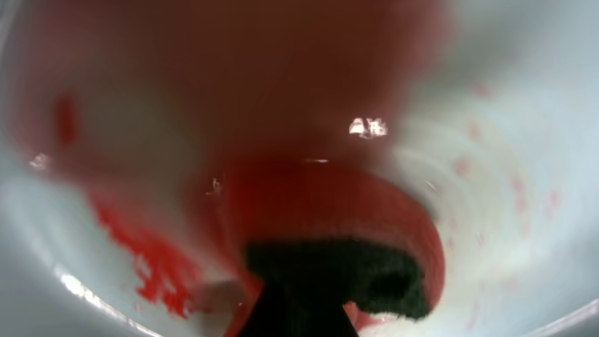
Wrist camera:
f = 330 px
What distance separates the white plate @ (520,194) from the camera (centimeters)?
7.7 centimeters
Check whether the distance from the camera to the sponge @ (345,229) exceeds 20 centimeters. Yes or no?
no
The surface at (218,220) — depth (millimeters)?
81 millimeters
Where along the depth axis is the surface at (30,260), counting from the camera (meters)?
0.089 meters
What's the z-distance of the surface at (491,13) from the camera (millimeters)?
55 millimeters
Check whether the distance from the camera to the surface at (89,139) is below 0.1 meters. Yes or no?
yes
